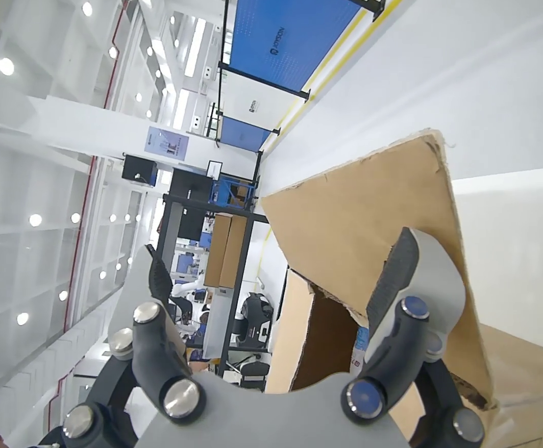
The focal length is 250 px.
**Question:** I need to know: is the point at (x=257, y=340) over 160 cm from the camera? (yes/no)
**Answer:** yes

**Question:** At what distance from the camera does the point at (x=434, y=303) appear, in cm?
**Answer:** 7.2

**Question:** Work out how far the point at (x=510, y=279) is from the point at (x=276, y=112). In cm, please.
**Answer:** 369.8

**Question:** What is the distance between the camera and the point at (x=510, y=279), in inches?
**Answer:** 8.7

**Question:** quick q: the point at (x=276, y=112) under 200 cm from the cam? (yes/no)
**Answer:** no

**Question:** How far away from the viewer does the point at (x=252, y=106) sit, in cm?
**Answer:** 348.8

